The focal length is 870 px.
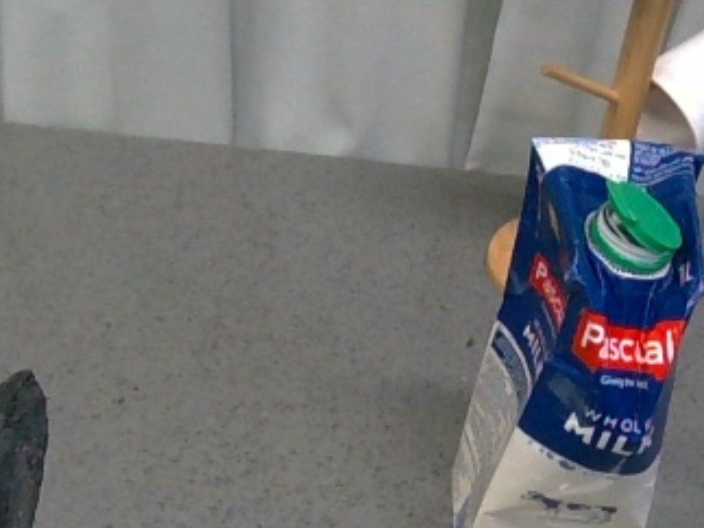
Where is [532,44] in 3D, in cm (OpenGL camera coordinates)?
(13.4, 16.3, -64.8)

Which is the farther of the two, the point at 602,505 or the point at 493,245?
the point at 493,245

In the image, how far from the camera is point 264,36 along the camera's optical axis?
688 mm

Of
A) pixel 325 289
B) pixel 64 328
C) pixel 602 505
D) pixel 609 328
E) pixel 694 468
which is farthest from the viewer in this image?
pixel 325 289

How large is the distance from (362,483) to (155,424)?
116 millimetres

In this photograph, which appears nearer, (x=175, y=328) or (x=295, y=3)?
(x=175, y=328)

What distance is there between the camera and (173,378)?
500 millimetres

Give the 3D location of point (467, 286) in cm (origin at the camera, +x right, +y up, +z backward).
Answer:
(7.8, -1.5, -59.6)

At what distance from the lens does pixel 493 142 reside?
70.8cm

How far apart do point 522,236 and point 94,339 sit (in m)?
0.282

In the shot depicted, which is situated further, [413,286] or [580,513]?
[413,286]

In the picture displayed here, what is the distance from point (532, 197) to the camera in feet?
1.125

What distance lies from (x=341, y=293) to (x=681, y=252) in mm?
301

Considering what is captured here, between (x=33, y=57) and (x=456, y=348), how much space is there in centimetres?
43.0

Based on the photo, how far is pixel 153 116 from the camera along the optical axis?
72.7 centimetres

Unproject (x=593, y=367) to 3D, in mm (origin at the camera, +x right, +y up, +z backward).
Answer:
(83, -35, -303)

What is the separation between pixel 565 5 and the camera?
628mm

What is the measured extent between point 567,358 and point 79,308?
34.0 cm

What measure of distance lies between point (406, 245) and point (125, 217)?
206mm

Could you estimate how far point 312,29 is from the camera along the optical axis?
67.6 centimetres

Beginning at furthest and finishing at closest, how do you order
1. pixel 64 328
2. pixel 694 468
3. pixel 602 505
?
pixel 64 328 → pixel 694 468 → pixel 602 505

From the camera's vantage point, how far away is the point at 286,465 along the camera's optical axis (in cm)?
45.3

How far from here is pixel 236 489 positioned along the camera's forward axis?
1.434 feet
